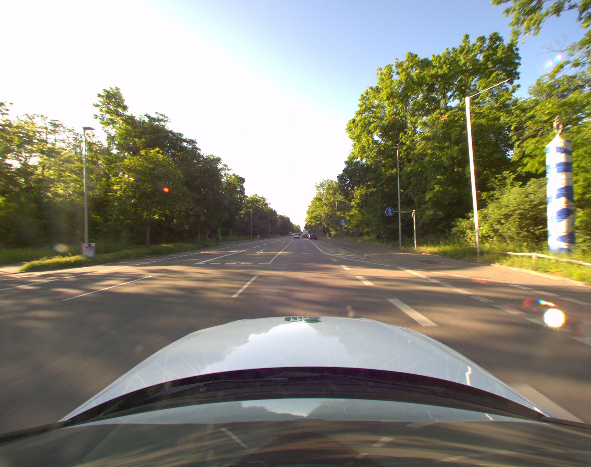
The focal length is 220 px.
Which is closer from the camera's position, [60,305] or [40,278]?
[60,305]

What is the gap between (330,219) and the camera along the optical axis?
57362 millimetres

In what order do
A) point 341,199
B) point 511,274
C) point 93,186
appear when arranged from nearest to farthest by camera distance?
point 511,274
point 93,186
point 341,199

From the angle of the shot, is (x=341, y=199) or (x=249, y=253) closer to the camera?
(x=249, y=253)

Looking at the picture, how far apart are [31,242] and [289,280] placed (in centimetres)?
2923

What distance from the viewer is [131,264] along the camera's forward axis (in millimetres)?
12741

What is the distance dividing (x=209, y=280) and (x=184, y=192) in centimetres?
1458

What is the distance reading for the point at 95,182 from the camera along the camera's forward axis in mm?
30959

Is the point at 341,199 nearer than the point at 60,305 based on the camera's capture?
No

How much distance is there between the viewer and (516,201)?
11.6 meters

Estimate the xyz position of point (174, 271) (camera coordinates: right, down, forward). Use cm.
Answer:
(-534, 164, 941)

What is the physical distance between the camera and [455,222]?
582 inches

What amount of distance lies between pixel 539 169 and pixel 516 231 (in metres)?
3.15

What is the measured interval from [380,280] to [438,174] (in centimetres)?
1311

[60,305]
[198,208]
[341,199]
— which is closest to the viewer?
[60,305]

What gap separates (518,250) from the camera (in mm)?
9563

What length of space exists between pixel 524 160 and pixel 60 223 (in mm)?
38610

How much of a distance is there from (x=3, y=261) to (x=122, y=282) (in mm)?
14421

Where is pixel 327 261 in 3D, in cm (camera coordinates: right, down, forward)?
(153, 160, 1235)

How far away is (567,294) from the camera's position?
211 inches

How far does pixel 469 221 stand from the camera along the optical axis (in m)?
13.8

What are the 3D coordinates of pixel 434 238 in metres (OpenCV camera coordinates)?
(10.12, 0.45, 16.66)

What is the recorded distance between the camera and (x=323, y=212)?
214ft
